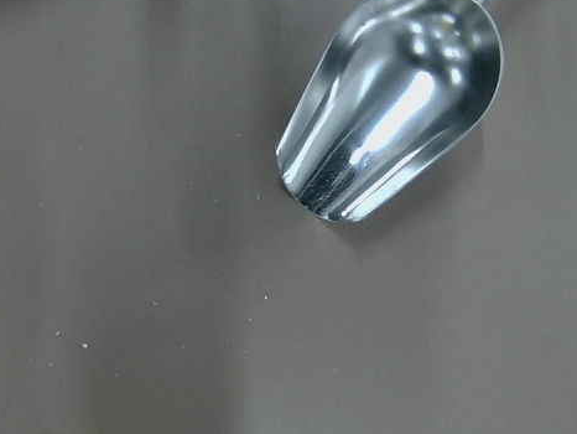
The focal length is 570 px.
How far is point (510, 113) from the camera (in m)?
0.359
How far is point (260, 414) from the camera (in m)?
0.352
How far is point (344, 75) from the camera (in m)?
0.338
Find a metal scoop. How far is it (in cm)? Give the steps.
Position in the image: (394, 97)
Edges: (354, 11), (471, 128)
Apparent size = √((471 - 354)² + (128 - 11)²) = 165 px
Real size ≈ 9.5 cm
Depth = focal length · real size / apparent size = 570 · 9.5 / 165 = 32.8 cm
